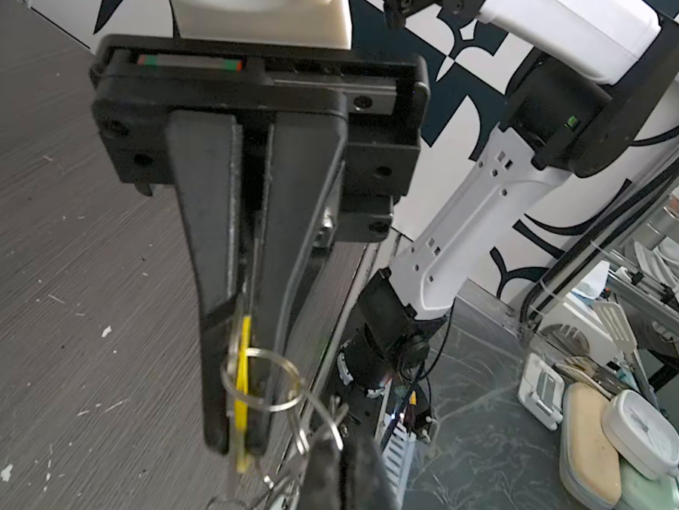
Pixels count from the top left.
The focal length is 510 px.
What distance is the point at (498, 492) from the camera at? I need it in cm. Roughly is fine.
62 centimeters
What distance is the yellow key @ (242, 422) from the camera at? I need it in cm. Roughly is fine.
12 centimeters
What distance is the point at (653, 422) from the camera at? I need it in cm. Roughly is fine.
73 centimeters
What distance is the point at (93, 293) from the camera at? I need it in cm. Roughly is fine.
53 centimeters
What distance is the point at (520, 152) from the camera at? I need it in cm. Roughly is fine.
42 centimeters
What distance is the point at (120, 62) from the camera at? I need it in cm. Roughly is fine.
14 centimeters
